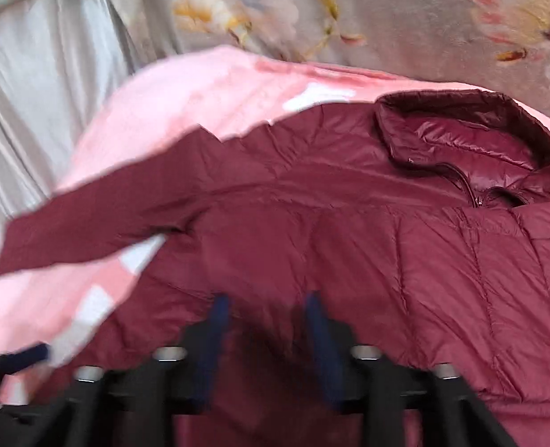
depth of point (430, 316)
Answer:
14.8 cm
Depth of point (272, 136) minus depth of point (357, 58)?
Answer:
-7.4 cm
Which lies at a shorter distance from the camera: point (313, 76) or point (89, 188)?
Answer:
Point (89, 188)
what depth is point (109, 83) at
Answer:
47.2 cm
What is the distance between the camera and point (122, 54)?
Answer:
46.4 cm
